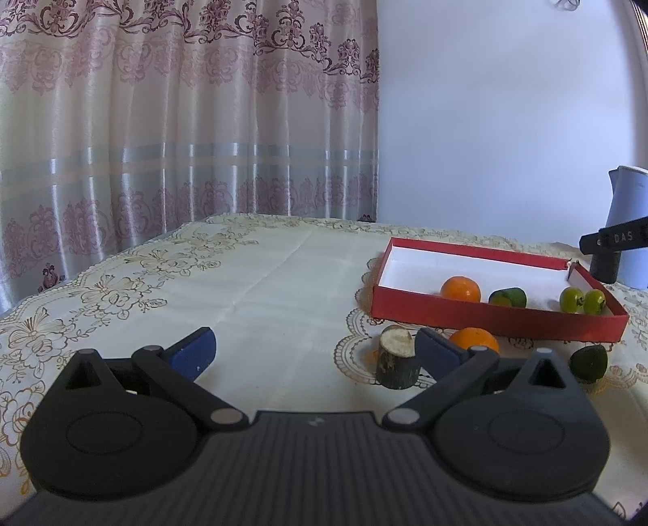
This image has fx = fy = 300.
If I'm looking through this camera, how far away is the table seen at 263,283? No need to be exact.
358 millimeters
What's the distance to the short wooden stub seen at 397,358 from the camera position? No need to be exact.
189 millimeters
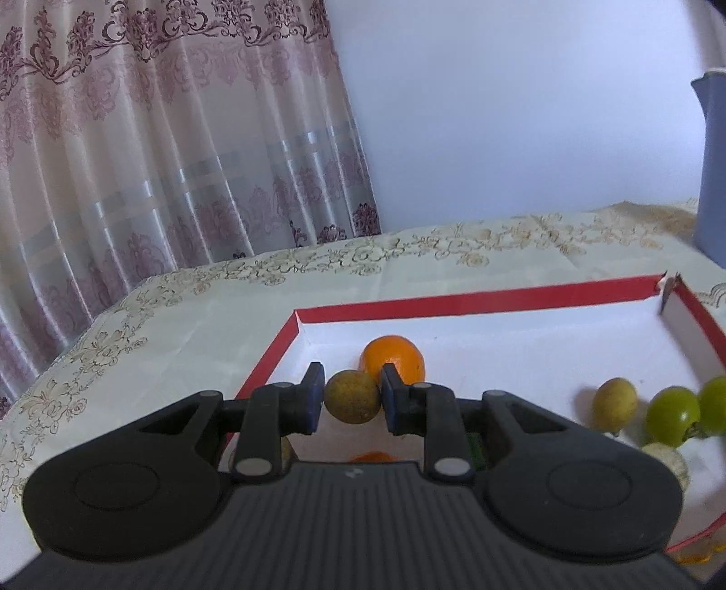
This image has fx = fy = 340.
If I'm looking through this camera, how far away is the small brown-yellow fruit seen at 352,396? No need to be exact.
125 millimeters
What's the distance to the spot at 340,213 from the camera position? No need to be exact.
1152 millimeters
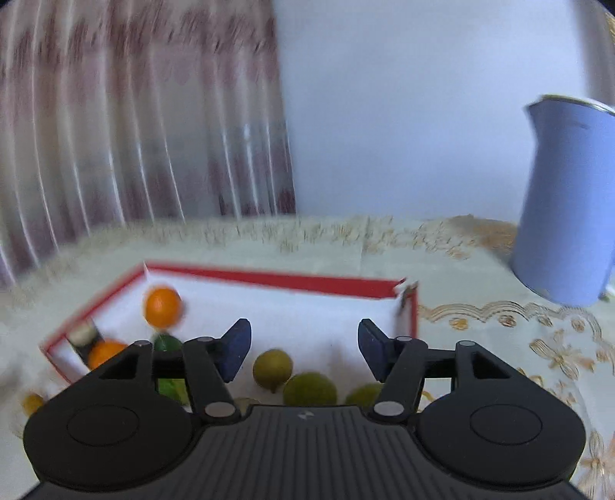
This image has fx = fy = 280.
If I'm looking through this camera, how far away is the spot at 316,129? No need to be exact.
1058 millimeters
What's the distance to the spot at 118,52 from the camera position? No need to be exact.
573 millimeters
